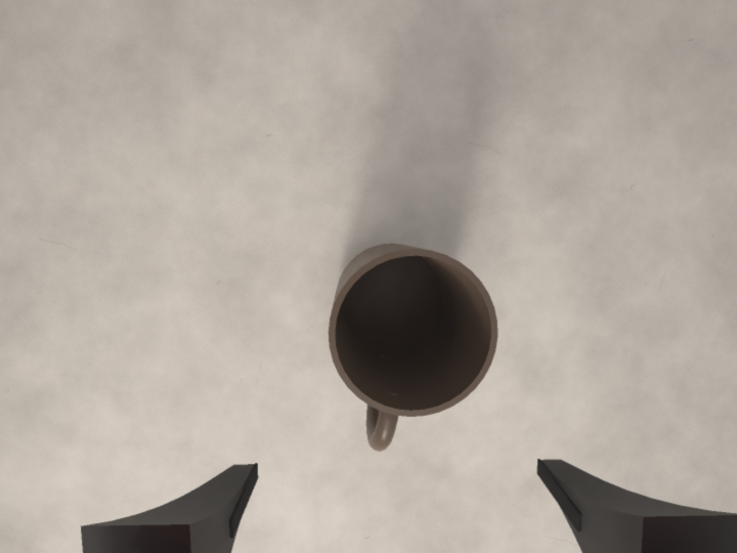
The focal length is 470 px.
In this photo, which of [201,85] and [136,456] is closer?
[201,85]

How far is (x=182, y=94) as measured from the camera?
0.303 m

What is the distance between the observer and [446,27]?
0.306 metres

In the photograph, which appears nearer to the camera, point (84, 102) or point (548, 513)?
point (84, 102)

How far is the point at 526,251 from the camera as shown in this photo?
0.322 meters

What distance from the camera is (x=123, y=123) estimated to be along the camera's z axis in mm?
303

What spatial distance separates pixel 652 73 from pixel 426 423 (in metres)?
0.285

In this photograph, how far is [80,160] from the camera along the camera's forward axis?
0.304 m

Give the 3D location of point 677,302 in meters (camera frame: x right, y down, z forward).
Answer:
(0.219, 0.019, 0.330)

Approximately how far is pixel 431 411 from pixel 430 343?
9.1 cm

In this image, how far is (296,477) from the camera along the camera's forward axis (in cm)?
33.0

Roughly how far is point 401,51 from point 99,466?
350 mm

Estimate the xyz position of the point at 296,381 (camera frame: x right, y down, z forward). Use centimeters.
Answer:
(-5.0, 7.3, 32.4)

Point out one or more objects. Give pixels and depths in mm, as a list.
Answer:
- mug [409, 334]: 320 mm

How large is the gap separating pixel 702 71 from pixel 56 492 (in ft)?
1.739

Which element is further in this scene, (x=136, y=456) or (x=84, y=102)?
(x=136, y=456)

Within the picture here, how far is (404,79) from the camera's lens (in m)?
0.308

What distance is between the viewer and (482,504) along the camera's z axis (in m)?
0.338
